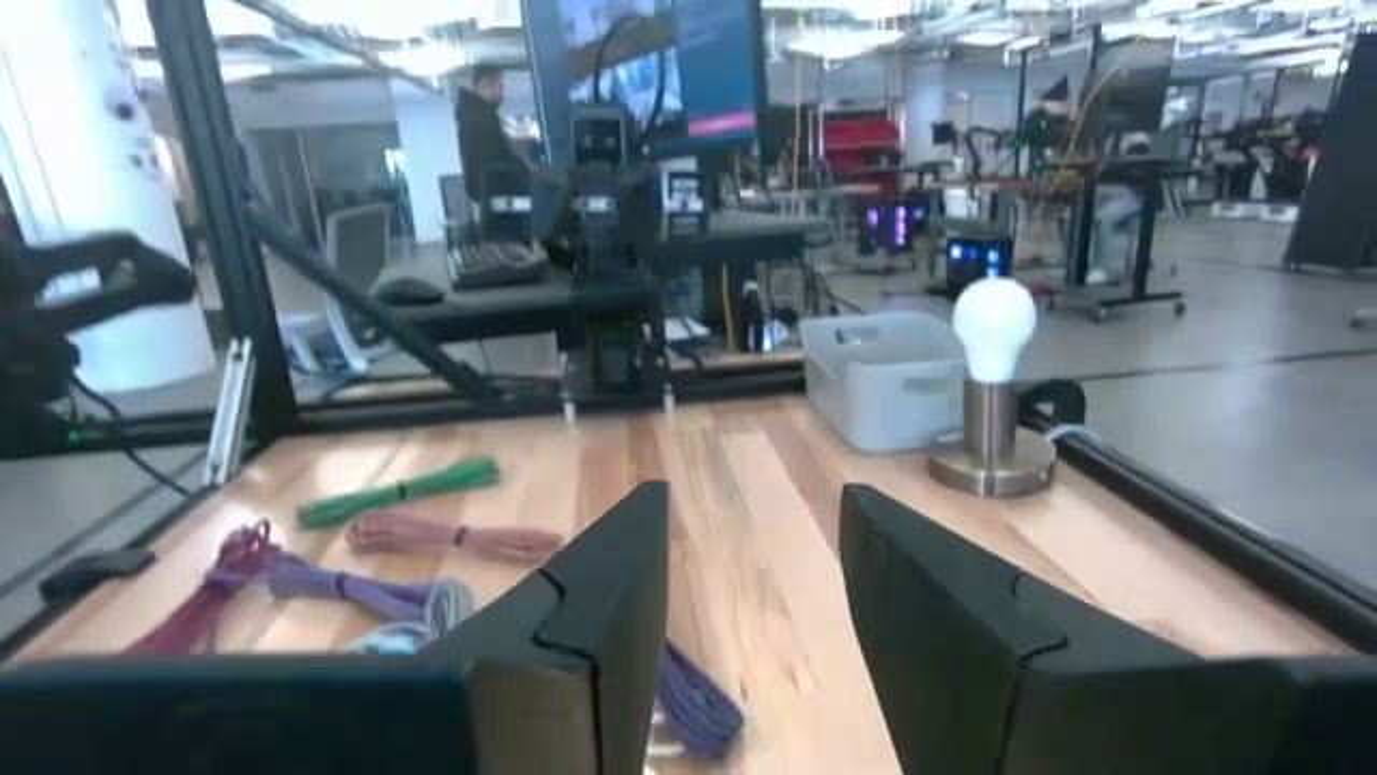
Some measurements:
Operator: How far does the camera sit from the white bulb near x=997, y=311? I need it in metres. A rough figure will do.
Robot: 0.52
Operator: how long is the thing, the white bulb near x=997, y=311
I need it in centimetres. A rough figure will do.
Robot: 8
